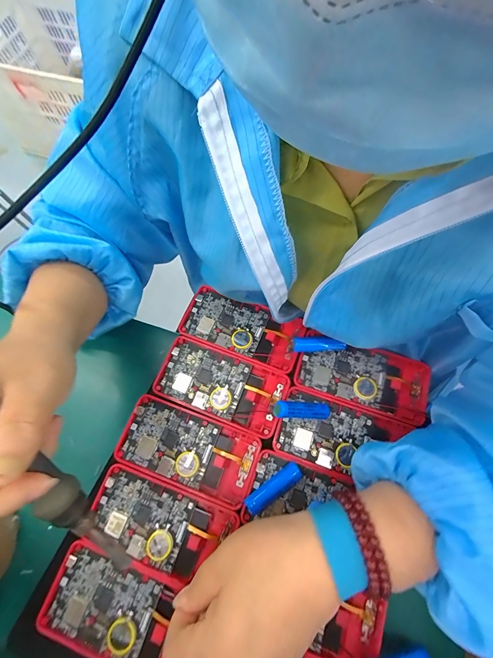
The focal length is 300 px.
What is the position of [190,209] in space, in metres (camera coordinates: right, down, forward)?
(-0.045, -0.096, 0.241)

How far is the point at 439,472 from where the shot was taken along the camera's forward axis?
0.545 ft

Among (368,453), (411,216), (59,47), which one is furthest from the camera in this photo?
(59,47)

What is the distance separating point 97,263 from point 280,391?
0.203m

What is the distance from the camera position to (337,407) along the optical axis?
0.921ft

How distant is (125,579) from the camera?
240 mm

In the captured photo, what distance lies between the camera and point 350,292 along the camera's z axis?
0.225m

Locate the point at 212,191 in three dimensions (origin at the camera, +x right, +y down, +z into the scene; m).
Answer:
(-0.026, -0.106, 0.231)

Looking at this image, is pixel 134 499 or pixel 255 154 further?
pixel 134 499

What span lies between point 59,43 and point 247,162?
187.8 centimetres

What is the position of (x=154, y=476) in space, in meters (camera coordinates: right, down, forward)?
(-0.082, 0.130, 0.265)

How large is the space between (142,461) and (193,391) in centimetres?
7.5

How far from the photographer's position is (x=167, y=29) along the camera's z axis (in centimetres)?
17.0

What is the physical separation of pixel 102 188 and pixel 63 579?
1.073 feet

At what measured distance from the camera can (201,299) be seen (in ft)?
1.067

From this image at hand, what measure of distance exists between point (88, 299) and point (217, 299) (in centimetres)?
12.6

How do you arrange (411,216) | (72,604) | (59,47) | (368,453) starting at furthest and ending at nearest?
(59,47) > (72,604) > (368,453) > (411,216)

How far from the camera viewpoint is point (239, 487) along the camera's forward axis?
0.261m

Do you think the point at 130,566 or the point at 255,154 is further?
the point at 130,566

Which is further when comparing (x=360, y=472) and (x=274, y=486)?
(x=274, y=486)

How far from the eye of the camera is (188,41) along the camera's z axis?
6.63 inches

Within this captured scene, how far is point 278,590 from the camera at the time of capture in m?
0.161

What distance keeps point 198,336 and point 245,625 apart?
216mm
